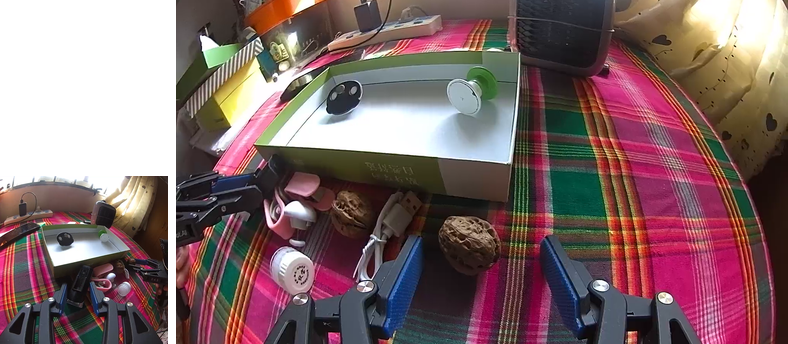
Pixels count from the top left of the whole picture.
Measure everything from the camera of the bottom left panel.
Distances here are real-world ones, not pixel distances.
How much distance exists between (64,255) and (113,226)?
46.3cm

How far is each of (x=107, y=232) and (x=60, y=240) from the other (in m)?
0.199

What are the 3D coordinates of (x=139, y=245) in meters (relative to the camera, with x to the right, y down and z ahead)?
(0.765, -0.211, 0.893)

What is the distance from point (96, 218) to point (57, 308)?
0.355 metres

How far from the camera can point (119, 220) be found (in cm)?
71.4

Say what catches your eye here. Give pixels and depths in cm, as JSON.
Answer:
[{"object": "black disc", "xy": [65, 239], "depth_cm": 19.9}, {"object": "green-and-white round holder", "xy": [103, 235], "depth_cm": 25.5}, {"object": "small heater", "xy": [103, 213], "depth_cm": 30.8}, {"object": "power strip", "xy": [29, 216], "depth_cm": 26.5}, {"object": "phone", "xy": [17, 233], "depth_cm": 17.7}, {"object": "green-and-white box", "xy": [91, 258], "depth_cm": 14.2}]

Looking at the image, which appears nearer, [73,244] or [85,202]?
[73,244]

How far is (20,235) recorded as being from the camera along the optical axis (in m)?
0.178

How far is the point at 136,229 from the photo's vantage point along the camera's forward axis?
0.785 m

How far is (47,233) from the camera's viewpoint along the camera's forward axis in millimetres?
206

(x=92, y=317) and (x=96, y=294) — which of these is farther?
(x=92, y=317)

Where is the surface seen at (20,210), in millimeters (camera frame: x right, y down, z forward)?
(-286, -242, 226)

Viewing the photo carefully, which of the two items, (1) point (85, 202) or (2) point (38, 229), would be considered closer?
(2) point (38, 229)

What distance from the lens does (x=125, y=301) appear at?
14.1cm

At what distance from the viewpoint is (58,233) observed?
226mm

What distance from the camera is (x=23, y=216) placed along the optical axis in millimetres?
250

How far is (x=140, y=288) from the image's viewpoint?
18.1 cm

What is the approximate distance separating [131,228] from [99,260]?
0.914 metres
